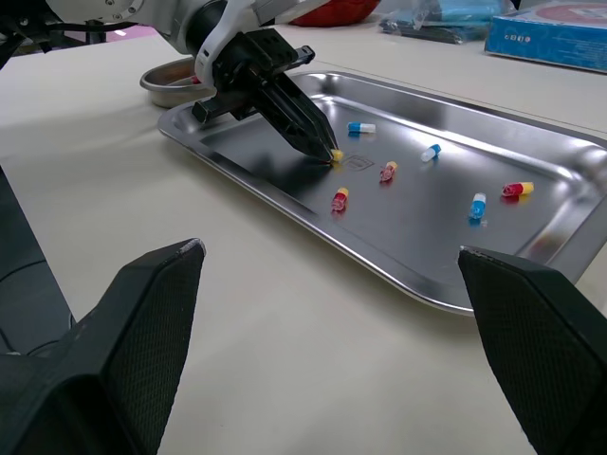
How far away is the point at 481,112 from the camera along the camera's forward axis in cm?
29.6

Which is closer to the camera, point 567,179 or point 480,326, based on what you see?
point 480,326

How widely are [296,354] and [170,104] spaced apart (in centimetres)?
33.2

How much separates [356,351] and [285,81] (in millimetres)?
212

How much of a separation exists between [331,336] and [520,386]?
0.09m

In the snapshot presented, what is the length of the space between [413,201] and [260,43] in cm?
15.3

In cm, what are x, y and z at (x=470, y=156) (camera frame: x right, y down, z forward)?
(13.1, -5.8, 28.5)

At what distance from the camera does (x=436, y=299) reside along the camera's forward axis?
145 mm

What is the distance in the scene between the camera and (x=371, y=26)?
2.400ft

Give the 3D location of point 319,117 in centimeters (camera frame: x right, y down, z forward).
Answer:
(1.3, -8.6, 27.8)

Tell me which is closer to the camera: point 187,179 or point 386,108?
point 187,179

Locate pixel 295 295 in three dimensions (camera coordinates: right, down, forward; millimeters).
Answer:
(-3, 31, 177)

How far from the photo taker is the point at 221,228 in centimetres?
22.1

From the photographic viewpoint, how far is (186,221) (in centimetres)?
22.9

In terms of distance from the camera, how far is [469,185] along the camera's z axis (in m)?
0.25

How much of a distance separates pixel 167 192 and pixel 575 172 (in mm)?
284

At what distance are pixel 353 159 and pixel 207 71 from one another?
0.413 feet

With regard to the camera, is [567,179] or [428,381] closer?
[428,381]

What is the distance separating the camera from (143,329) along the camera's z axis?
0.07 m

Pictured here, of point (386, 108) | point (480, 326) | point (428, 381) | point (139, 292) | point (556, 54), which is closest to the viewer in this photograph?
point (139, 292)

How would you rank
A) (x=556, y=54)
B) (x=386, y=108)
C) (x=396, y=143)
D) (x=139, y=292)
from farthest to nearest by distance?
(x=556, y=54), (x=386, y=108), (x=396, y=143), (x=139, y=292)

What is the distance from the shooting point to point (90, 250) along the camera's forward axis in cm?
21.1

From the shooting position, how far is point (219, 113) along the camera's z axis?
0.28 meters
